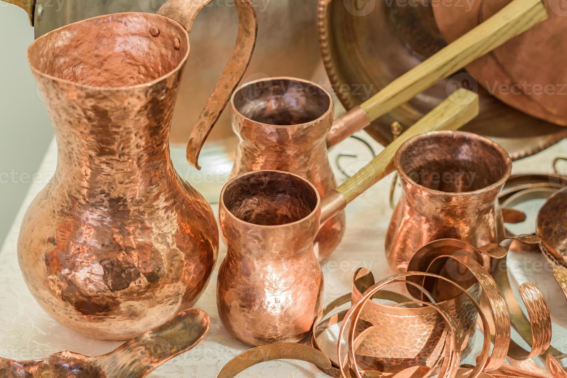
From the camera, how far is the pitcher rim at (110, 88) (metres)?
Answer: 0.581
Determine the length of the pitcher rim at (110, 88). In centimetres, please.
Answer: 10.2
